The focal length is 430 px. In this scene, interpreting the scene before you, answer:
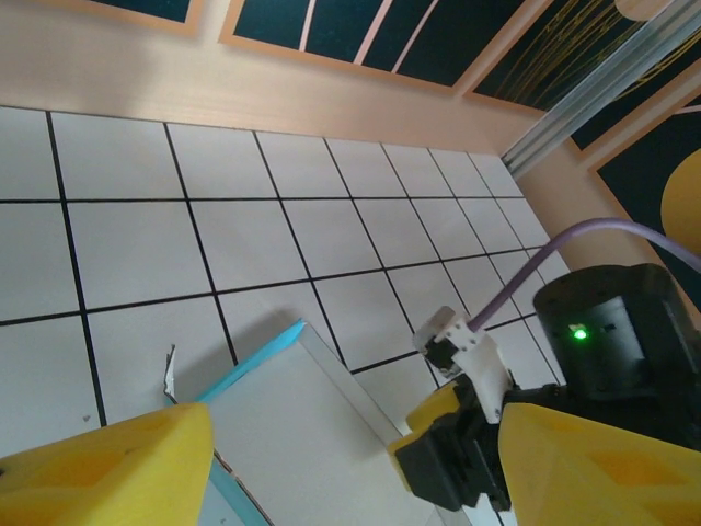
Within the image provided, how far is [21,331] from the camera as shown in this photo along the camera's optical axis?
0.290m

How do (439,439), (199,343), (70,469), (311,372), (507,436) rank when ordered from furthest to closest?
(311,372) > (199,343) > (439,439) > (507,436) > (70,469)

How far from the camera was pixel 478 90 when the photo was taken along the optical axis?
0.603m

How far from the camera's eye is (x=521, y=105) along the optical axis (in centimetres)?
68.2

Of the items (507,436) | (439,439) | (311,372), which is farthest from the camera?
(311,372)

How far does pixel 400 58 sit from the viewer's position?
1.618 ft

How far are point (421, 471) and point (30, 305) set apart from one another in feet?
0.985

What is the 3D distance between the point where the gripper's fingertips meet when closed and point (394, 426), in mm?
320

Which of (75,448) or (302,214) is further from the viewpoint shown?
(302,214)

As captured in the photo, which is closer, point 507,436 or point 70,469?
point 70,469

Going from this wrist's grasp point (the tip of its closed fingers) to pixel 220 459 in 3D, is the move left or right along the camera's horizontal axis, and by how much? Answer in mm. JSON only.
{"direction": "left", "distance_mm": 93}

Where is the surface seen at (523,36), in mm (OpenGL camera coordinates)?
(219, 287, -540)

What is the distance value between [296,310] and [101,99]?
0.263 metres

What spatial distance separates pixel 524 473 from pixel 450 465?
0.796ft

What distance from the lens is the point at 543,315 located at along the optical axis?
0.250 m

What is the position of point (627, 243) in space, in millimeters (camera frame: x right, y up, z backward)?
(447, 35, -688)

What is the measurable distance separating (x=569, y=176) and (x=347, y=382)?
587mm

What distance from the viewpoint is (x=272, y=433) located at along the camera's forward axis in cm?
34.0

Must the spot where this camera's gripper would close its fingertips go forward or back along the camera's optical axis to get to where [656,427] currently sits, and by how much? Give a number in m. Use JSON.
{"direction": "forward", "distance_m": 0.133}

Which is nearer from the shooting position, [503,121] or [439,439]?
[439,439]

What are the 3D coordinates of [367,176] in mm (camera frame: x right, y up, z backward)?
(25, 116, -569)

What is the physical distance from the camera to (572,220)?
75.1cm

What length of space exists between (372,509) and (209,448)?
0.306 m

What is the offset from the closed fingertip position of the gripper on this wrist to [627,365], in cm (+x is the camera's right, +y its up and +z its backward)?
(14.7, -1.9, -13.5)

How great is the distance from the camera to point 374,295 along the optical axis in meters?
0.470

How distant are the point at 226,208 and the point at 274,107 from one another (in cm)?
13.8

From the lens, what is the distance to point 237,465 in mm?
315
